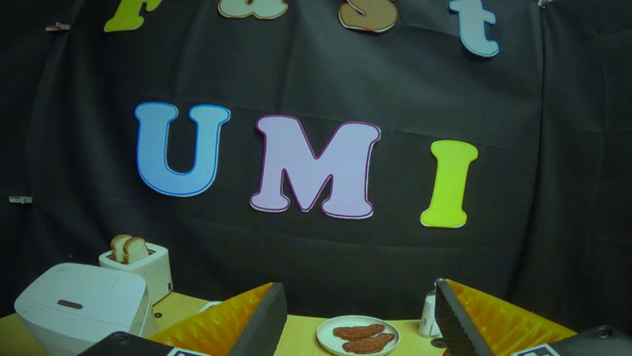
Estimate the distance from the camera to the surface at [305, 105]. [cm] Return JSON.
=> {"value_cm": 85.9}
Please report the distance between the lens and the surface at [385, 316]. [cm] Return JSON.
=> {"value_cm": 89.3}
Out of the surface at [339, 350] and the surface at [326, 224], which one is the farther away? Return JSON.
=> {"value": "surface at [326, 224]"}
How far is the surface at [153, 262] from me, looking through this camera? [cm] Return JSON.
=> {"value_cm": 71.2}
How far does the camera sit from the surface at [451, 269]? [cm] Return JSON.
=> {"value_cm": 88.7}
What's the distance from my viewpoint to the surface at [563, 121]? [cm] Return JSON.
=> {"value_cm": 79.6}
